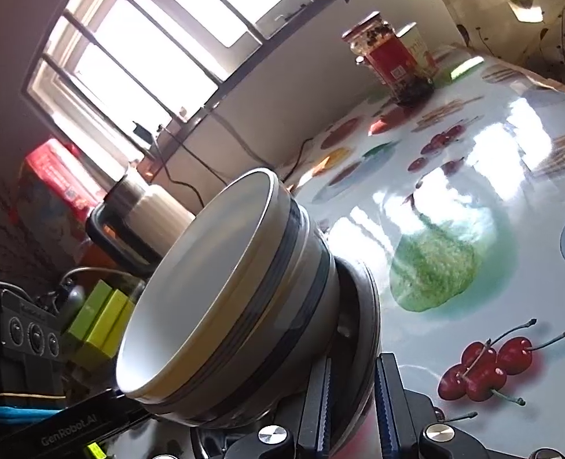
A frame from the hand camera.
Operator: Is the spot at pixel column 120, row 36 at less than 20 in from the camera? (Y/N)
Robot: N
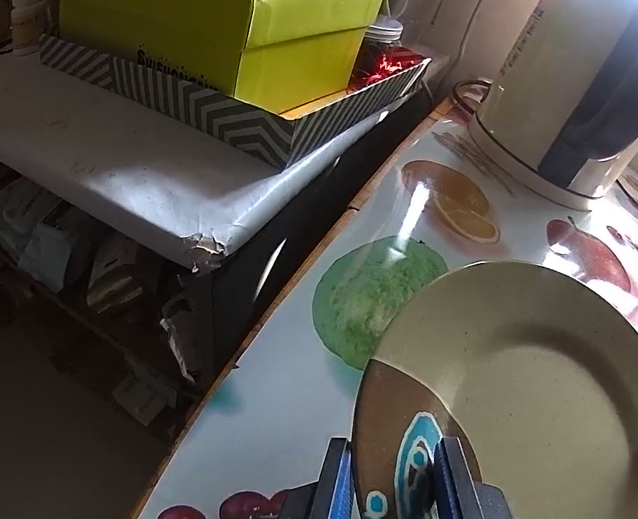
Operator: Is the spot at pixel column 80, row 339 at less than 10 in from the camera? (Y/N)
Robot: N
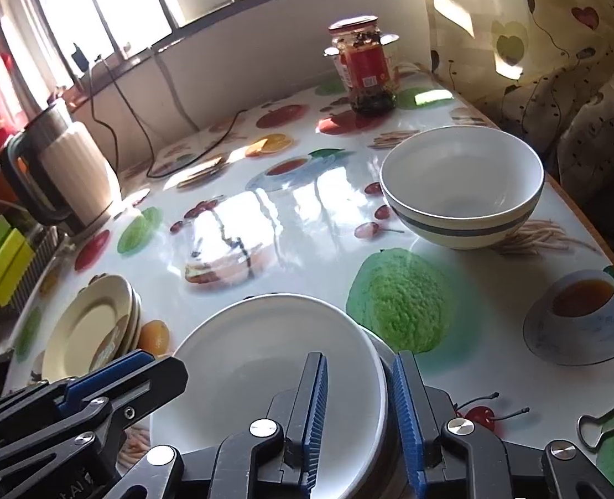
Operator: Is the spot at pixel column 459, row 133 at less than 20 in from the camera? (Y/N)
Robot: Y
